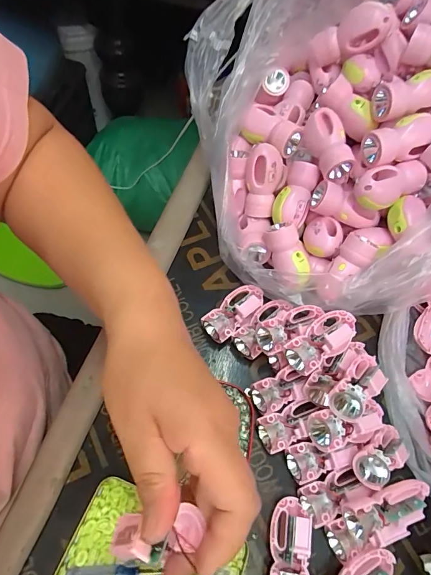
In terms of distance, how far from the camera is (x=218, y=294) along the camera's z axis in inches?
15.15

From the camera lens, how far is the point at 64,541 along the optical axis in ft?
0.876

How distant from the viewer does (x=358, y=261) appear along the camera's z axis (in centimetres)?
34.0

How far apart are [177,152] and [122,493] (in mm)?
954

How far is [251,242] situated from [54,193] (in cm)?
18.0

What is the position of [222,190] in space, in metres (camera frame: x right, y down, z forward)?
(0.006, -0.093, 0.370)

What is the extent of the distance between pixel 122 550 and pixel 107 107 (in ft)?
4.510

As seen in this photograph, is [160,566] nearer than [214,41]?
Yes

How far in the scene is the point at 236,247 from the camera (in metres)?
0.364

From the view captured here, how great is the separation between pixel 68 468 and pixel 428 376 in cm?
33.6

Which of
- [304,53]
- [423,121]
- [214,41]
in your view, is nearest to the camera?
[423,121]

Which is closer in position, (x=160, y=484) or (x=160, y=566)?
(x=160, y=484)

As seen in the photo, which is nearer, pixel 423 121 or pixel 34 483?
pixel 34 483

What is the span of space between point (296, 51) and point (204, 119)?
0.132 metres

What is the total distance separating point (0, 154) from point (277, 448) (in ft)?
1.024

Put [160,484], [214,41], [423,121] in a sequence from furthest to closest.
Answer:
[214,41] > [423,121] > [160,484]

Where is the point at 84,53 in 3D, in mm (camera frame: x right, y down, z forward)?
(-405, -713, 1187)

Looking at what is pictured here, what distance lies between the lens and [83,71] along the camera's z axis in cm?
119.9

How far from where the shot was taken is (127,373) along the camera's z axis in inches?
7.96

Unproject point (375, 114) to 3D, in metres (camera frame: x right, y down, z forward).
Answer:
(0.147, -0.158, 0.365)

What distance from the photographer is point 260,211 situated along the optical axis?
38.4 cm

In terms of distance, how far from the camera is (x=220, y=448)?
0.177 m

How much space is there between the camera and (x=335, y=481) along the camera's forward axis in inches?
11.55
